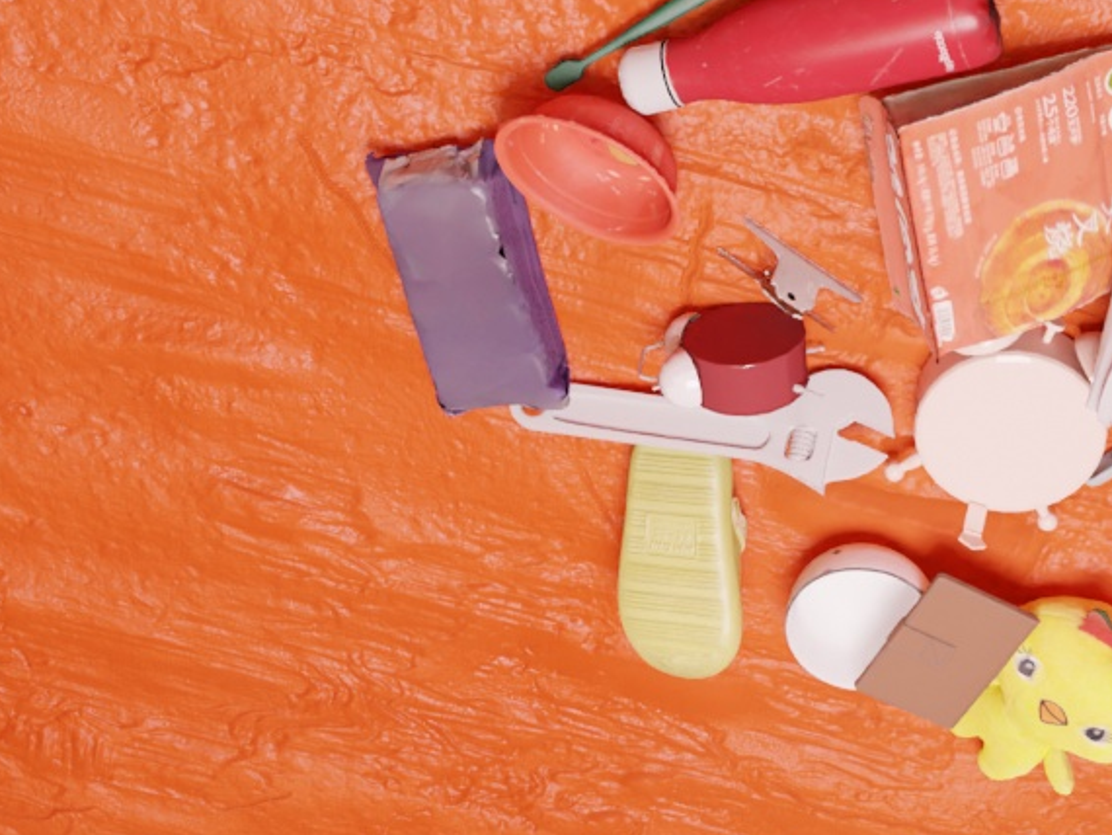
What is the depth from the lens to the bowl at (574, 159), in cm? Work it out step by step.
Edge pixels: (500, 126), (670, 229)
Actual size parallel to the image plane ≈ 12.8 cm
Size in pixels = √((670 − 500)² + (229 − 126)²) = 199 px
Focal length ≈ 1790 px
Distance from the camera = focal length × actual size ÷ size in pixels = 1790 × 12.8 ÷ 199 = 115.1 cm
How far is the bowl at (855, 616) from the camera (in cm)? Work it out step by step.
Edge pixels: (897, 551), (808, 672)
Actual size parallel to the image plane ≈ 11.1 cm
Size in pixels = √((897 − 808)² + (672 − 551)²) = 150 px
Distance from the camera = focal length × actual size ÷ size in pixels = 1790 × 11.1 ÷ 150 = 132.5 cm
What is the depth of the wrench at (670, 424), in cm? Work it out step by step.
Edge pixels: (518, 424), (888, 403)
Actual size parallel to the image plane ≈ 26.0 cm
Size in pixels = √((888 − 518)² + (424 − 403)²) = 371 px
Distance from the camera = focal length × actual size ÷ size in pixels = 1790 × 26.0 ÷ 371 = 125.4 cm
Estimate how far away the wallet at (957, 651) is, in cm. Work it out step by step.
Edge pixels: (990, 594), (902, 710)
Actual size parallel to the image plane ≈ 10.4 cm
Size in pixels = √((990 − 902)² + (710 − 594)²) = 146 px
Distance from the camera = focal length × actual size ÷ size in pixels = 1790 × 10.4 ÷ 146 = 127.5 cm
